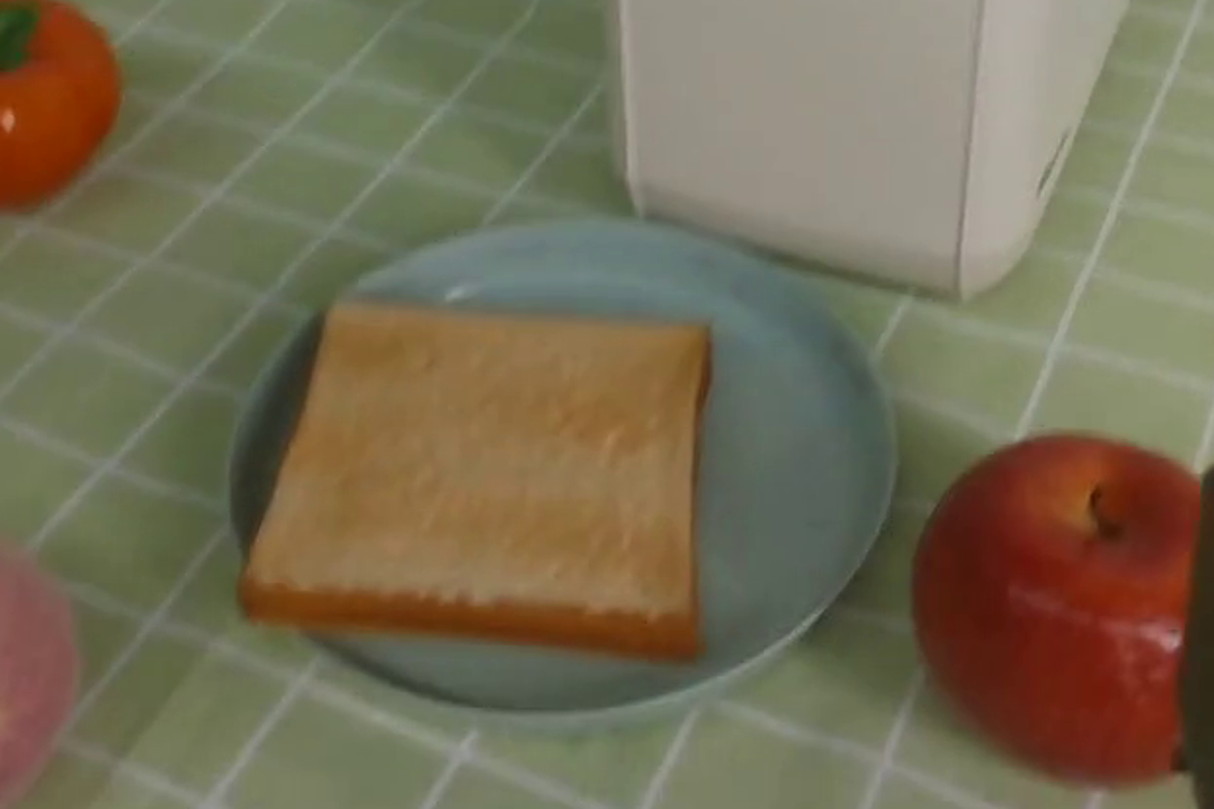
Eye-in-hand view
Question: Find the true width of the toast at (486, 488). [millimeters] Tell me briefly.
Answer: Width-wise, the toast at (486, 488) comes in at 110 millimetres.

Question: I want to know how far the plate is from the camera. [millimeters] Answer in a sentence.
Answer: The image puts the plate at a depth of 504 millimetres.

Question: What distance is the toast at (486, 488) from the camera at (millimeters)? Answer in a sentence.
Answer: The distance from the camera to the toast at (486, 488) is 464 millimetres.

